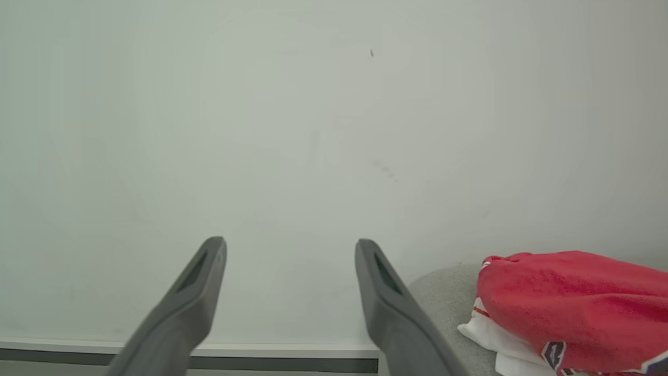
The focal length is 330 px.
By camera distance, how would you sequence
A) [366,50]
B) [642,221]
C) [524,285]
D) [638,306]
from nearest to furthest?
[638,306] → [524,285] → [366,50] → [642,221]

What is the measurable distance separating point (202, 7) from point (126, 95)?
170mm

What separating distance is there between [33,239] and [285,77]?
56.9 centimetres

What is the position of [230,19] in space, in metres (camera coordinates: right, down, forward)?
(-0.139, -0.224, 0.452)

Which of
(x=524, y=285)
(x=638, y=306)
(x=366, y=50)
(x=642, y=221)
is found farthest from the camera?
(x=642, y=221)

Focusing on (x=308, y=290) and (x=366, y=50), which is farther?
(x=308, y=290)

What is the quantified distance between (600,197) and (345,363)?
0.519 metres

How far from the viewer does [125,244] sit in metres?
0.559

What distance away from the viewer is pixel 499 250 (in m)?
0.562

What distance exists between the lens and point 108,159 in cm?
50.9

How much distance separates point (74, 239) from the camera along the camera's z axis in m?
0.556

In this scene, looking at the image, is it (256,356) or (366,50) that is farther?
(256,356)

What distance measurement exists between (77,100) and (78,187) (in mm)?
149

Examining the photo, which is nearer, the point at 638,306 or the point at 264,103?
the point at 638,306

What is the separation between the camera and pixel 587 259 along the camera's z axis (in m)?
0.261

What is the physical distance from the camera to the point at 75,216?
541mm

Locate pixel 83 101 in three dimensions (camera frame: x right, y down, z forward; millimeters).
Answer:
(-384, -136, 480)

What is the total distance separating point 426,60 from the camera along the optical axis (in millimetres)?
472

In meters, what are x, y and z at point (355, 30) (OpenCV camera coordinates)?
(0.026, -0.203, 0.460)

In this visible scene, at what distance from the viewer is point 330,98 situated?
0.486 metres

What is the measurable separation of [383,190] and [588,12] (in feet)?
1.092

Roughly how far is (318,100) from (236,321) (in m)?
0.444

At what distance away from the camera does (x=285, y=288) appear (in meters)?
0.590
